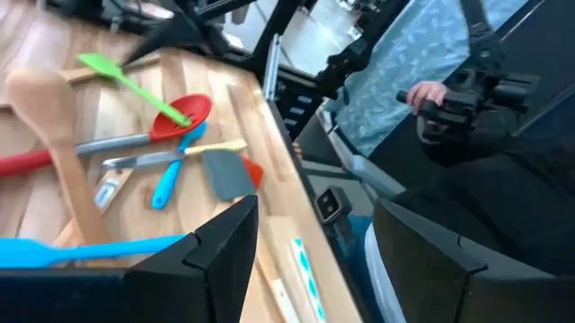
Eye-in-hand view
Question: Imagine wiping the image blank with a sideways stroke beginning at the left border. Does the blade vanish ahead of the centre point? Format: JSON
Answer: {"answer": "yes"}

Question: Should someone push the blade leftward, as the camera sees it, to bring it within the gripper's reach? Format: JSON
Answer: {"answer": "no"}

